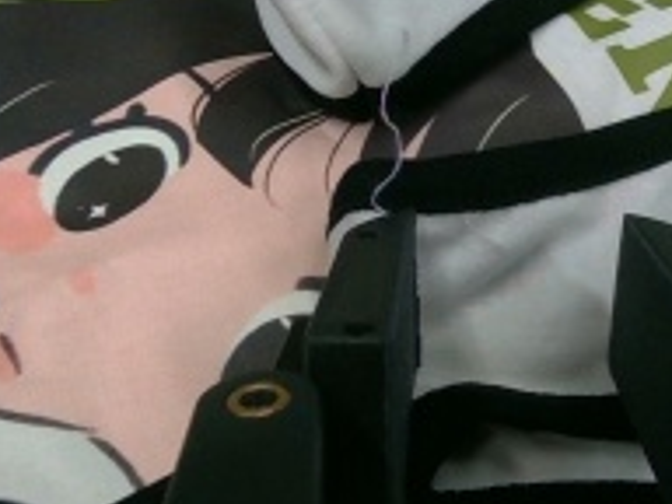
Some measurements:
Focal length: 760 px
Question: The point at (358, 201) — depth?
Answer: ~10.8 cm.

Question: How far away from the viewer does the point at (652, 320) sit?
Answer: ~7.9 cm.

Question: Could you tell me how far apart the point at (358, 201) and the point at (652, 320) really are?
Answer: ~4.5 cm.

